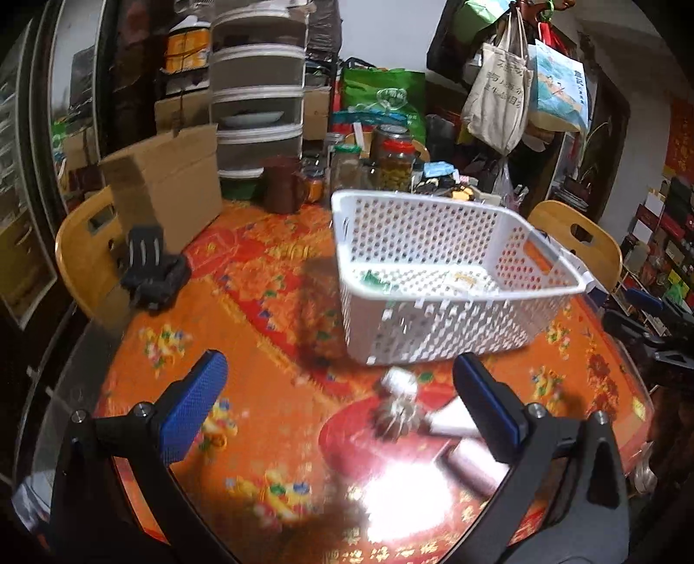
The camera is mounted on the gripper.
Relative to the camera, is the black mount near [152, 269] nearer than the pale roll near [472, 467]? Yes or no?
No.
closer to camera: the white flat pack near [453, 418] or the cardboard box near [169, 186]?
The white flat pack.
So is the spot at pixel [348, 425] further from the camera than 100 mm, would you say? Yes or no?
Yes.
